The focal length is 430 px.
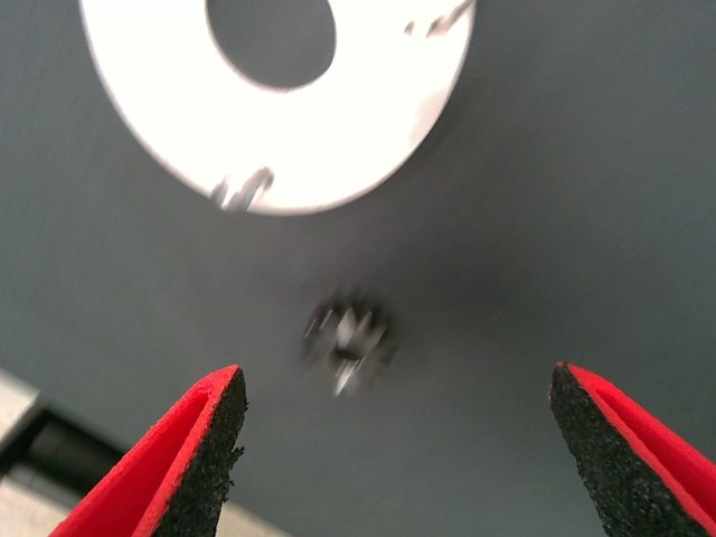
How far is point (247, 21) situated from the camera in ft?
0.513

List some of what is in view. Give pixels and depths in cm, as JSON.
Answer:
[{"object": "disc", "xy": [147, 91], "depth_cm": 16.4}, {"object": "loose gear", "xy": [349, 337], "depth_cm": 18.8}]

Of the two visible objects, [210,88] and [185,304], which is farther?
[185,304]

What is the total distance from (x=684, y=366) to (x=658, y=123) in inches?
4.75

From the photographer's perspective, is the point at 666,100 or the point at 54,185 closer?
the point at 666,100

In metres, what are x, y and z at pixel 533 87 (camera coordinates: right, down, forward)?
(0.063, -0.070, 0.158)

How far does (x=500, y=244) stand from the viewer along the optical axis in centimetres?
18.8

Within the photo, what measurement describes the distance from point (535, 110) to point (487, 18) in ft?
0.122

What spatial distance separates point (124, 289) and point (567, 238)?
21.2 cm

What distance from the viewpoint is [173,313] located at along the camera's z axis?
22.1 centimetres

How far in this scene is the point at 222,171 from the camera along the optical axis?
0.580ft

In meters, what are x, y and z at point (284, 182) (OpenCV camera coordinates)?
(-0.031, -0.038, 0.177)

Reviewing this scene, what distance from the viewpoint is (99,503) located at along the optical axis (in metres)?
0.062

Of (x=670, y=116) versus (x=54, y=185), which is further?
(x=54, y=185)

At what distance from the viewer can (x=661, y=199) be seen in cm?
17.3

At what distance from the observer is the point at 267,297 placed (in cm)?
21.1

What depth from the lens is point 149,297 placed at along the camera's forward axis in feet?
0.715

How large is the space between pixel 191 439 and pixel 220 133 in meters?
0.132
